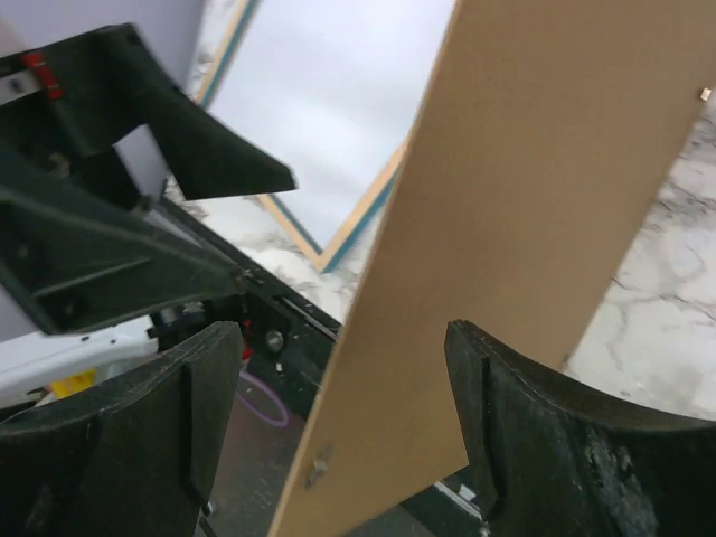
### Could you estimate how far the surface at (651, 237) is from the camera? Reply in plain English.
From the lens, the surface at (651, 237) is about 0.357 m away.

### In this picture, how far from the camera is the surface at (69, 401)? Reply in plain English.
The surface at (69, 401) sits 0.079 m from the camera.

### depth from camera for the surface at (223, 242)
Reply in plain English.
The surface at (223, 242) has a depth from the camera of 0.655 m.

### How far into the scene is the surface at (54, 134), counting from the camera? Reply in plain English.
In this image, the depth of the surface at (54, 134) is roughly 0.205 m.

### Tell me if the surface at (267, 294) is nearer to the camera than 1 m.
yes

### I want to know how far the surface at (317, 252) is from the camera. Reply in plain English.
Along the camera's viewing axis, the surface at (317, 252) is 0.542 m out.

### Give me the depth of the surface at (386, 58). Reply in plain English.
From the viewpoint of this photo, the surface at (386, 58) is 0.479 m away.

